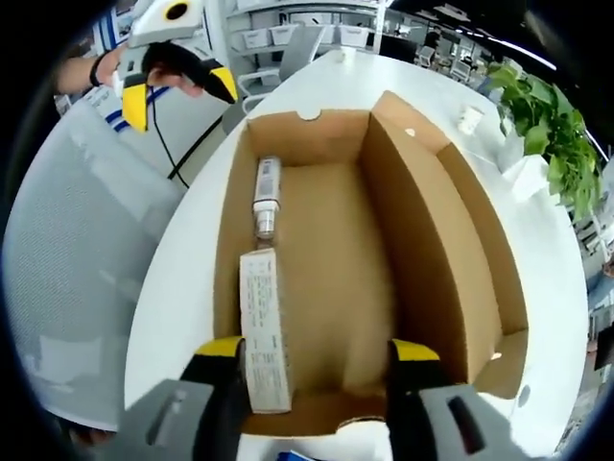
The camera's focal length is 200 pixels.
**Question:** Estimate, in the real 3D scene, the distance from the point at (210, 153) to the point at (387, 108).
[1] 85.8 cm
[2] 173.7 cm
**Answer:** [2]

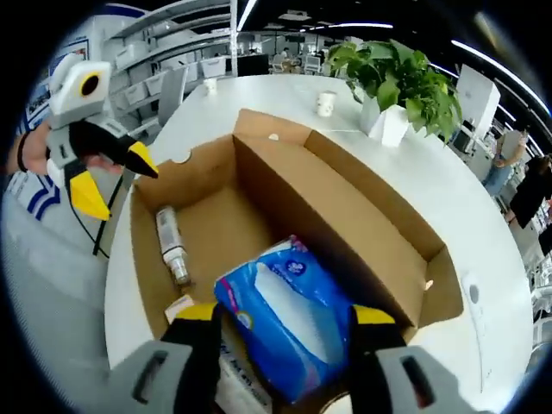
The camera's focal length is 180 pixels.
**Question:** Estimate, in the real 3D scene, the distance from the point at (331, 339) to the point at (425, 279).
[1] 13.3 cm
[2] 26.6 cm
**Answer:** [1]

